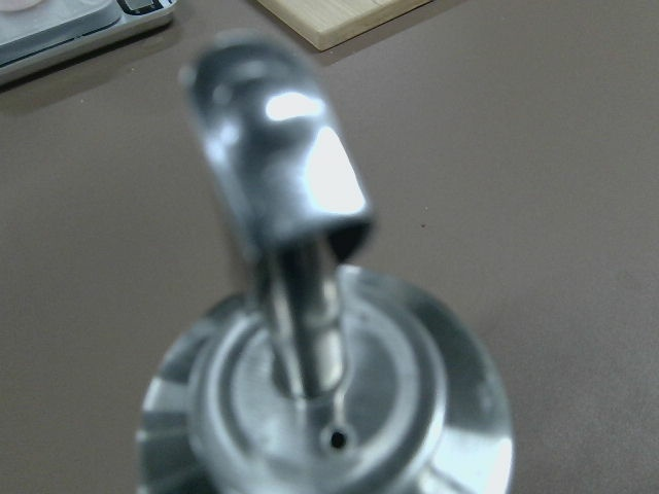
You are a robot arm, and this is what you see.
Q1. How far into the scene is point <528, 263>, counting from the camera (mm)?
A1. Approximately 266mm.

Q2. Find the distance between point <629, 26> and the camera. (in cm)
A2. I'd estimate 39cm.

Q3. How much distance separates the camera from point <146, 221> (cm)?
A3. Looks like 31cm.

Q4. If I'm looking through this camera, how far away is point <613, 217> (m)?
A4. 0.28m.

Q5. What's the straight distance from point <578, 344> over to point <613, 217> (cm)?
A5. About 9cm apart.

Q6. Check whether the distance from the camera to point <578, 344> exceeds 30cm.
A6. No

